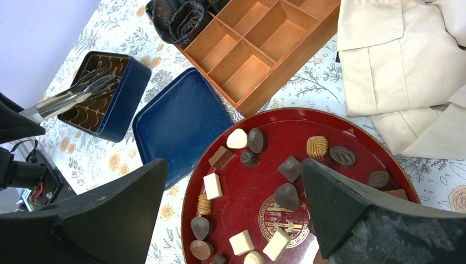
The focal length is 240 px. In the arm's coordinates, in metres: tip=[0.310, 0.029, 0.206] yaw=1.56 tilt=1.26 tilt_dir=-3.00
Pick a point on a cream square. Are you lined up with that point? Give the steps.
Cream square: pixel (240, 240)
Spot straight below the gripper: (296, 192)
Gap right in the image ≈ -0.080 m
Gap up in the image ≈ -0.059 m
Image right, in the arm's axes = (cos(yaw), sin(yaw)) = (cos(1.56), sin(1.56)) = (0.011, 1.000)
Image up, in the arm's axes = (-sin(yaw), cos(yaw)) = (-1.000, 0.011)
Move = gap right × image right + gap up × image up = -0.080 × (0.011, 1.000) + (-0.059) × (-1.000, 0.011) = (0.058, -0.081) m
New position = tip + move = (0.310, 0.029) + (0.058, -0.081) = (0.368, -0.052) m
Length of the move = √(0.058² + (-0.081)²) = 0.100 m
Lined up (within 0.02 m)? 0.100 ≥ 0.02, so no
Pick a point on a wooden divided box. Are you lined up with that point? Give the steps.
Wooden divided box: pixel (259, 40)
Spot straight below the gripper: (296, 192)
Gap right in the image ≈ -0.040 m
Gap up in the image ≈ 0.255 m
Image right, in the arm's axes = (cos(yaw), sin(yaw)) = (cos(1.56), sin(1.56)) = (0.011, 1.000)
Image up, in the arm's axes = (-sin(yaw), cos(yaw)) = (-1.000, 0.011)
Move = gap right × image right + gap up × image up = -0.040 × (0.011, 1.000) + 0.255 × (-1.000, 0.011) = (-0.255, -0.037) m
New position = tip + move = (0.310, 0.029) + (-0.255, -0.037) = (0.055, -0.008) m
Length of the move = √((-0.255)² + (-0.037)²) = 0.258 m
Lined up (within 0.02 m)? 0.258 ≥ 0.02, so no
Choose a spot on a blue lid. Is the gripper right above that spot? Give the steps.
Blue lid: pixel (182, 120)
Spot straight below the gripper: (296, 192)
Gap right in the image ≈ -0.207 m
Gap up in the image ≈ 0.146 m
Image right, in the arm's axes = (cos(yaw), sin(yaw)) = (cos(1.56), sin(1.56)) = (0.011, 1.000)
Image up, in the arm's axes = (-sin(yaw), cos(yaw)) = (-1.000, 0.011)
Move = gap right × image right + gap up × image up = -0.207 × (0.011, 1.000) + 0.146 × (-1.000, 0.011) = (-0.148, -0.205) m
New position = tip + move = (0.310, 0.029) + (-0.148, -0.205) = (0.162, -0.176) m
Length of the move = √((-0.148)² + (-0.205)²) = 0.253 m
Lined up (within 0.02 m)? 0.253 ≥ 0.02, so no
